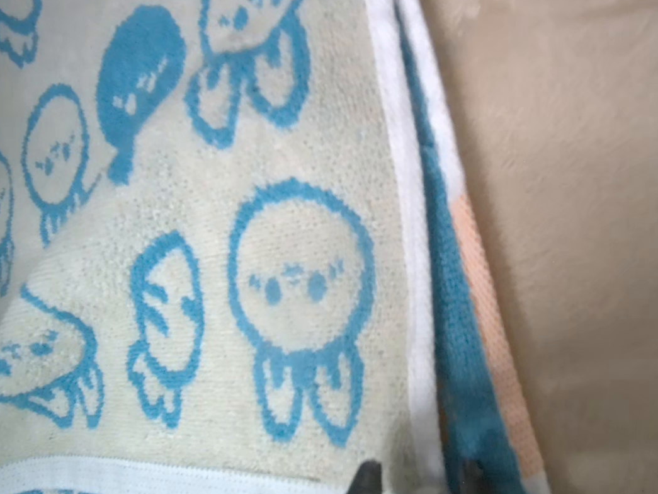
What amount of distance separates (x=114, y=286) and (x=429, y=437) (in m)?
0.12

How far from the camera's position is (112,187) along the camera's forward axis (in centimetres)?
15.6

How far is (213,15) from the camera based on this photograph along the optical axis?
5.36 inches

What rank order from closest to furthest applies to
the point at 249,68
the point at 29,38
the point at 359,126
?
the point at 359,126, the point at 249,68, the point at 29,38

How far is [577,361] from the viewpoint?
0.272ft

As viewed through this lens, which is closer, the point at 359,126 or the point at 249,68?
the point at 359,126

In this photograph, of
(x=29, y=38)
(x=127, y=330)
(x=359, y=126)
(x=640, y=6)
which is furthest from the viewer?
(x=29, y=38)

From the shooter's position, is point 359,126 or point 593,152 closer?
point 593,152

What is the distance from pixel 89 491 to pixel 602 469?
17.5 centimetres

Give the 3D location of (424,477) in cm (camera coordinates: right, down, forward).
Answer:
(2.3, 5.0, 9.6)

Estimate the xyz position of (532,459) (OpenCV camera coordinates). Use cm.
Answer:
(4.6, 4.5, 8.8)

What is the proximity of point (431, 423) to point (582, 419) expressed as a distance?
0.110 feet

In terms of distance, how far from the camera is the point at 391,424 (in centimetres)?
10.2

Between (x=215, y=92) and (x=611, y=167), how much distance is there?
0.11 meters

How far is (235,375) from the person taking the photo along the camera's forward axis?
0.436 ft

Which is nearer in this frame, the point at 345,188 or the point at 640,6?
the point at 640,6

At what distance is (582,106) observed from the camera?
0.265 feet

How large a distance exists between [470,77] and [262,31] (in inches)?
2.34

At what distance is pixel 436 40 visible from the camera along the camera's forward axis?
0.330 feet

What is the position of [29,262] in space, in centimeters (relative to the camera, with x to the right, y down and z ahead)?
(-12.7, 0.6, 22.1)

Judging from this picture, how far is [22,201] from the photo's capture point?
0.22 metres

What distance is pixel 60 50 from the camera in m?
0.20

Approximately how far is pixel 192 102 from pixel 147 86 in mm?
33
